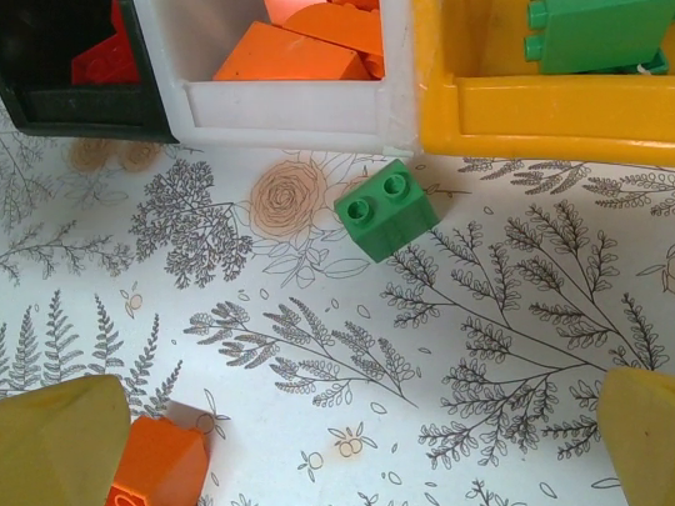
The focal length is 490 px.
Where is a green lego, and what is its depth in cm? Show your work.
Location: (385, 213)
Edges: (351, 237), (422, 188)
Apparent size = sqrt((422 - 351)**2 + (237 - 188)**2) = 86 px
Real size ~ 3.2 cm
Depth = focal length * real size / apparent size = 490 * 3.2 / 86 = 18.2 cm
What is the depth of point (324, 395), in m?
0.190
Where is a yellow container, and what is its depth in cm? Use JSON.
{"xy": [485, 103], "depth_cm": 16.7}
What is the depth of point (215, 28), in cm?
23.4
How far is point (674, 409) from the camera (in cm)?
7.3
